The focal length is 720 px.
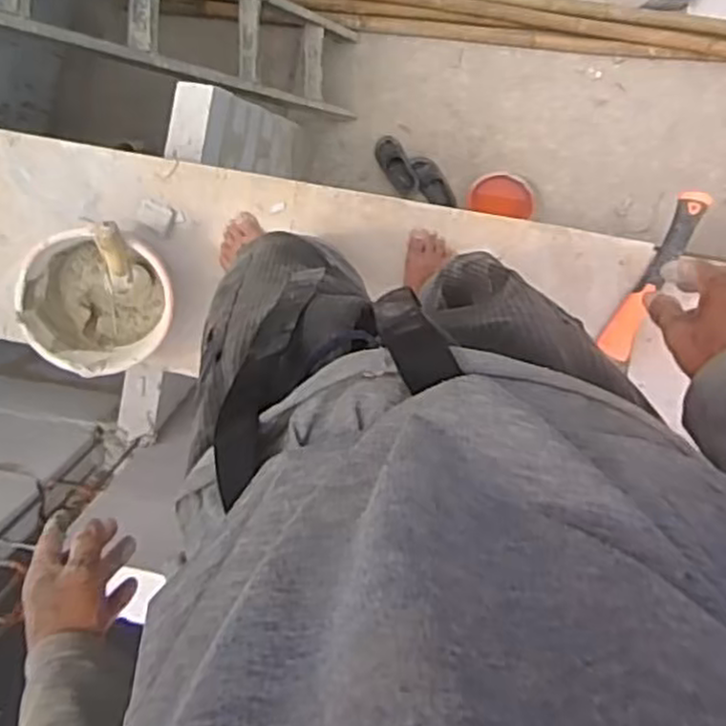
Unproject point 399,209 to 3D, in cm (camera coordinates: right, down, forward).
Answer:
(6.2, -27.9, 125.2)

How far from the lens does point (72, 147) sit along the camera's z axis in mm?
1221

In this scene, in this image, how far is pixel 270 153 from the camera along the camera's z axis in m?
2.211

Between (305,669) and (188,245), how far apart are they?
1.105 meters

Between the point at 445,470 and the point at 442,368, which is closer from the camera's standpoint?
the point at 445,470

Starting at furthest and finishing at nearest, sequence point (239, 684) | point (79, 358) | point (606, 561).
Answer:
1. point (79, 358)
2. point (606, 561)
3. point (239, 684)

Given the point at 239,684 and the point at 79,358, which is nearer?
the point at 239,684

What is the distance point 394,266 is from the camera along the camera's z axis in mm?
1293

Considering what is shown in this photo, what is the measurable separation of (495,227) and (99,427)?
36.77 inches

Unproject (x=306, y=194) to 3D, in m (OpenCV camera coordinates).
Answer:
(-0.103, -0.304, 1.233)

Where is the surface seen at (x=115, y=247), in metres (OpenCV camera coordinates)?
(-0.389, -0.184, 1.088)

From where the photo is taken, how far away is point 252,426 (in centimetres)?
44.1

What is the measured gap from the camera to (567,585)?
0.288m

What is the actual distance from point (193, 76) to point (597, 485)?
1902 millimetres

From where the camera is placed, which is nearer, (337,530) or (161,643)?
(337,530)

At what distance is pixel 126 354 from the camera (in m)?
1.176

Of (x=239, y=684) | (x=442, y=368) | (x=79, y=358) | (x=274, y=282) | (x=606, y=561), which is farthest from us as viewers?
(x=79, y=358)

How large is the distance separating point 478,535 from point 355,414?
116 mm

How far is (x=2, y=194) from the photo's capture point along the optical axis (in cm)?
127.3

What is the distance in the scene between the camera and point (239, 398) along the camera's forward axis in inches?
18.27

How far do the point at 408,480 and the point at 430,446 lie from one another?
0.029 meters

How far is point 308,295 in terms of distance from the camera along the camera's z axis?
2.034 feet

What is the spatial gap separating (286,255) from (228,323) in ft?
0.540
